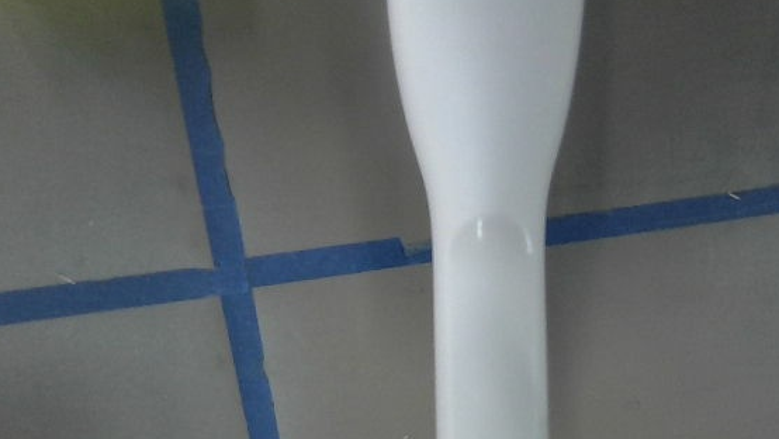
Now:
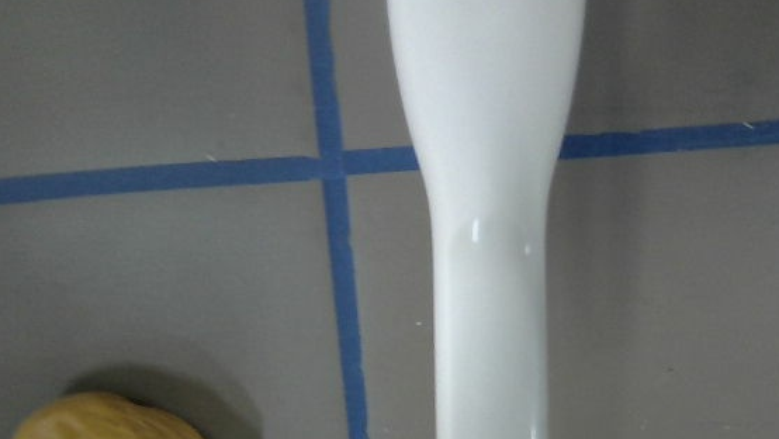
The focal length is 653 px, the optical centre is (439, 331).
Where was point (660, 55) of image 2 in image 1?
[630, 120]
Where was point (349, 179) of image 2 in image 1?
[256, 292]
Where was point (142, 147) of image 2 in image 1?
out of view
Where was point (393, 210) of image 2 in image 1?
[316, 326]
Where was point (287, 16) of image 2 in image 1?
[157, 93]
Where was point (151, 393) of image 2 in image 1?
out of view
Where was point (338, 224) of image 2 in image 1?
[246, 349]
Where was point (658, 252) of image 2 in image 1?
[641, 348]
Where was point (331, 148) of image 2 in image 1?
[229, 256]
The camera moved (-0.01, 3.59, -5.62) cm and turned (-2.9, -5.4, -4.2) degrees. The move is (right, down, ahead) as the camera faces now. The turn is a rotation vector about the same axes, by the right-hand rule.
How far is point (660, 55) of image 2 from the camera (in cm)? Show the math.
Same point in image 1: (630, 120)
Lens distortion: small
Corrected for the turn = (630, 120) rotated by (2.9, 5.4, 4.2) degrees = (720, 93)
Disparity in x = 720 - 660 = 60 px
Pixels from centre = 720 - 439 = 281 px
Depth = (focal length · move right - pixels from centre · move ahead) / disparity = (653 · (-0.01) - 281 · (-5.62)) / 60 = (-6.53 - (-1579.22)) / 60 = 1572.69 / 60 = 26.2 cm
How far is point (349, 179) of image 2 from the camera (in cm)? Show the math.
Same point in image 1: (256, 292)
Lens distortion: small
Corrected for the turn = (256, 292) rotated by (2.9, 5.4, 4.2) degrees = (325, 249)
Disparity in y = 249 - 179 = 70 px
Pixels from centre = 249 - 331 = -82 px
Depth = (focal length · move down - pixels from centre · move ahead) / disparity = (653 · 3.59 - (-82) · (-5.62)) / 70 = (2344.27 - 460.84) / 70 = 1883.43 / 70 = 26.9 cm
